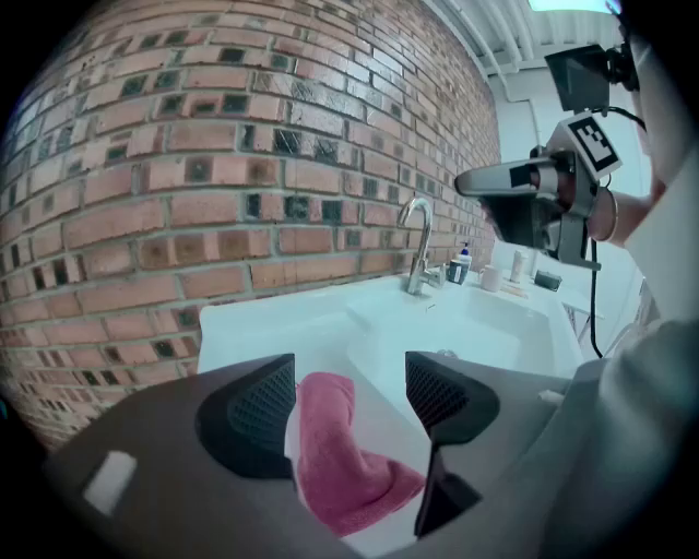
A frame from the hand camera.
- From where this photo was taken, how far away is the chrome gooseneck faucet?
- about 17.5 inches
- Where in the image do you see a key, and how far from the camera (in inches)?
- not in the image
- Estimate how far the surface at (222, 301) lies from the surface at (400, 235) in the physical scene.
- about 18.1 inches
